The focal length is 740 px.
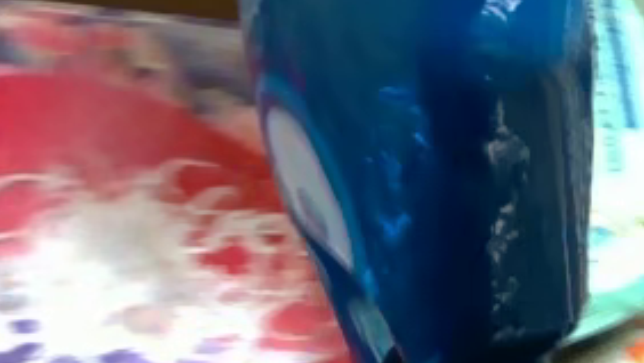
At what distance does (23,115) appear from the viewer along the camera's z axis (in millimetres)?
177

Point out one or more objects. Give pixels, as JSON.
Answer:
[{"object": "shiny blue packet", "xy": [432, 117]}]

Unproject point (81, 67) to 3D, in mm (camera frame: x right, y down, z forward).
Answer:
(-54, -27, 179)

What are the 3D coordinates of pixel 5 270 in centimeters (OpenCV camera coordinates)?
(-6.6, 1.9, 17.2)

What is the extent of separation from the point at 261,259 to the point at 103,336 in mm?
37

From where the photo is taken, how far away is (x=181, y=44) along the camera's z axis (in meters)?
0.182

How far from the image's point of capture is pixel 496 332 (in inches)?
2.62

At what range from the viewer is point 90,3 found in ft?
0.760

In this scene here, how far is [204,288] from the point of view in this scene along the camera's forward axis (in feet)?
0.564

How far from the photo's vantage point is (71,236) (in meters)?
0.173

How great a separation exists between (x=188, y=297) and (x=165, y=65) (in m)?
0.054

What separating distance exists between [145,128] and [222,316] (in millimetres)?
46

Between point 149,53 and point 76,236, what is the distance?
4.4 centimetres

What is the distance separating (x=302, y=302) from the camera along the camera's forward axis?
171 millimetres

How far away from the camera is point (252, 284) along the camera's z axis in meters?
0.172
